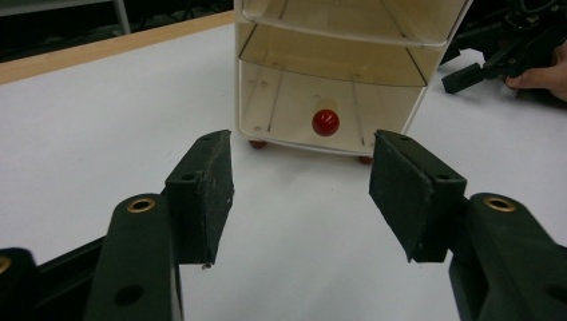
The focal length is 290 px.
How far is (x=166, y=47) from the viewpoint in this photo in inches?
14.73

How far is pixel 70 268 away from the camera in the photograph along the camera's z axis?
6.6cm

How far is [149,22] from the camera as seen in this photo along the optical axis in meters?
2.148

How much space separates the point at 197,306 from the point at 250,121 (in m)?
0.135

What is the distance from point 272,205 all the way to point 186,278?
0.236ft

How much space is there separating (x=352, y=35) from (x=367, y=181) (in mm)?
112

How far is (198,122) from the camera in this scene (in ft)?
0.869

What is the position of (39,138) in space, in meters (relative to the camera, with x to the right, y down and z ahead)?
(-0.195, -0.018, 0.229)

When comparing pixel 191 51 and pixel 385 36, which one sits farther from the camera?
pixel 191 51

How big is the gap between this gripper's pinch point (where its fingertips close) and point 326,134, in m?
0.087

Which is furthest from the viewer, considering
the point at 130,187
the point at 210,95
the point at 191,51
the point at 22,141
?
the point at 191,51

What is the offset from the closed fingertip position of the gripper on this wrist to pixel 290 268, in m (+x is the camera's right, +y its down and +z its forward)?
(0.000, 0.068, 0.064)

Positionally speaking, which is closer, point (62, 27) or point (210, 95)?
point (210, 95)

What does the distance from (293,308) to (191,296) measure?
5.5 cm

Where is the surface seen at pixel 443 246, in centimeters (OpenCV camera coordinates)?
(4.5, 2.4, 8.2)

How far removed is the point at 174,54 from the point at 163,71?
1.89 inches

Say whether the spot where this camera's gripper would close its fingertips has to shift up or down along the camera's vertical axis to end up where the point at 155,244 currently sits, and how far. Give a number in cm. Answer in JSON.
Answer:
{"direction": "down", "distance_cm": 2.2}

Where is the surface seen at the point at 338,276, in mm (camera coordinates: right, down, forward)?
(33, 68, 172)

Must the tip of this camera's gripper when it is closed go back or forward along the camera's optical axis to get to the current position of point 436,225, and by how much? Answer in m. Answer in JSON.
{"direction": "back", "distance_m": 0.029}

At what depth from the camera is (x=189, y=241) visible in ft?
0.263

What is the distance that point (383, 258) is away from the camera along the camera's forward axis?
18.3 centimetres

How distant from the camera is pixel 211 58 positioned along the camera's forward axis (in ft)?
1.200

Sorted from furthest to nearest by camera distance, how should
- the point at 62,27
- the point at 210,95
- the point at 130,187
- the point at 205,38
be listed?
the point at 62,27, the point at 205,38, the point at 210,95, the point at 130,187

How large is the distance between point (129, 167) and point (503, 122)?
383 millimetres

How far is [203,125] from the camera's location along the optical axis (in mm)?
264

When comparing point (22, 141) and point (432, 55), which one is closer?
point (432, 55)

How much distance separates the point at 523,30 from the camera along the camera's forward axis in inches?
12.75
